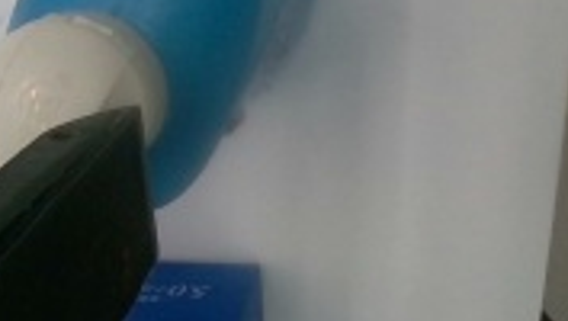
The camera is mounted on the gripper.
Operator: Which is closer to the camera if you compare the surface at (20, 33) and the surface at (393, 158)?
Robot: the surface at (20, 33)
Operator: Where along the depth axis is the surface at (370, 149), counting from the camera?
Robot: 12.8 inches
Operator: From the surface at (393, 158), how far is the surface at (20, 33)?
Robot: 8.6 inches
Operator: Depth of the surface at (438, 293) from the viewer?
Robot: 13.5 inches
Operator: Estimate depth: the surface at (348, 85).
Robot: 12.6 inches
